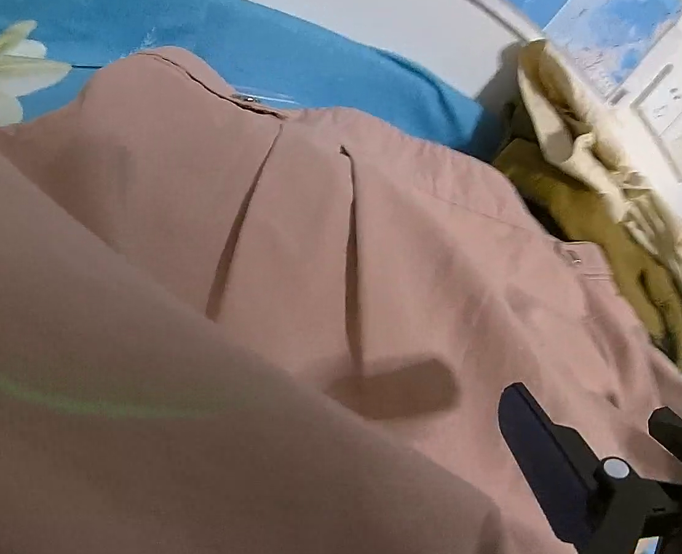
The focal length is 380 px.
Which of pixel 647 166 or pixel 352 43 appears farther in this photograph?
pixel 647 166

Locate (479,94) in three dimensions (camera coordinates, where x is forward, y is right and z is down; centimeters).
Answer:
(34.0, 14.3, -18.9)

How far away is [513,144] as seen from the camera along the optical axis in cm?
32.9

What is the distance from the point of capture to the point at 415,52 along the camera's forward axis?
0.302m

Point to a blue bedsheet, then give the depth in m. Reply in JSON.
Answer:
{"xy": [196, 27], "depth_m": 0.241}

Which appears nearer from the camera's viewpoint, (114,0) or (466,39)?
(114,0)

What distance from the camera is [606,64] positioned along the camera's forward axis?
0.959 feet

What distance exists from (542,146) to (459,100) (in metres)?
0.096

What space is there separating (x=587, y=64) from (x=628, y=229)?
0.605ft

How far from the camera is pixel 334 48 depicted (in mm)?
284

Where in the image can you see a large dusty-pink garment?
(282,242)

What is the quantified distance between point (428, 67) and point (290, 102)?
136mm

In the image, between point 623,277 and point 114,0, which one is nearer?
point 114,0

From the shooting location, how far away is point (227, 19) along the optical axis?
245mm

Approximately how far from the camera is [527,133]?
316mm

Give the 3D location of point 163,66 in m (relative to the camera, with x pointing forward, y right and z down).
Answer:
(0.129, -0.075, -0.089)

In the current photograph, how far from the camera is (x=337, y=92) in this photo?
31.2 centimetres

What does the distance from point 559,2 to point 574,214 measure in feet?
0.698

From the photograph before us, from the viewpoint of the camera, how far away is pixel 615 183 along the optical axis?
0.947ft
